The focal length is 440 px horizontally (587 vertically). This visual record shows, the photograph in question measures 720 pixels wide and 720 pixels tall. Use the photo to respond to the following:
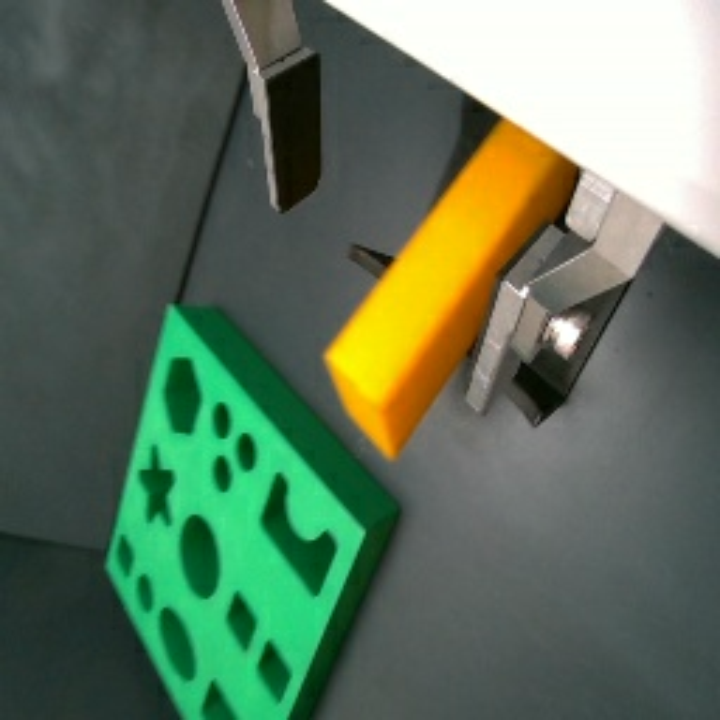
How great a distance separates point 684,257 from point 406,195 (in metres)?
0.165

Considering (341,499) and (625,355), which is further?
(341,499)

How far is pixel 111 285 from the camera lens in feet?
1.402

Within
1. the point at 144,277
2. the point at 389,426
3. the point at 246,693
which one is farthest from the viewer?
the point at 144,277

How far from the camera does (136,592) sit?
0.419m

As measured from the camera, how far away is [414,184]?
30.6 centimetres

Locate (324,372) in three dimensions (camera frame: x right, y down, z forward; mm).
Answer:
(-21, 6, 352)

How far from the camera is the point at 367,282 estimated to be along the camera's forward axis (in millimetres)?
329

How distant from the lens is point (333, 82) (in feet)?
1.118

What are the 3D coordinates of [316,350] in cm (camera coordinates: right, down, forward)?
(-2.8, -0.8, 35.6)

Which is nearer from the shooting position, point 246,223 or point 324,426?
point 324,426

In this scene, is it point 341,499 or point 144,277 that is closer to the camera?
point 341,499

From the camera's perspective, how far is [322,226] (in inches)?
13.79

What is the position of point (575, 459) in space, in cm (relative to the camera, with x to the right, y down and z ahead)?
(13.0, 4.2, 25.4)

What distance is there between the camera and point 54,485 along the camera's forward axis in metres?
0.490

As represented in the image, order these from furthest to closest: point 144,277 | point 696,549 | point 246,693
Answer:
point 144,277, point 246,693, point 696,549

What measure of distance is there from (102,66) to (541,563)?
436 millimetres

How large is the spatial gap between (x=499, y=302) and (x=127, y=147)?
15.27 inches

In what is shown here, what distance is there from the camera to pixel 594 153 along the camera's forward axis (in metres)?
0.066

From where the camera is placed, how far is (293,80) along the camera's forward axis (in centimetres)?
12.4

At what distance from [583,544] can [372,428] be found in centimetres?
14.6

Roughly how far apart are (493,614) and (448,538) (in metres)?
0.044

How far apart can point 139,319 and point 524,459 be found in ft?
1.228
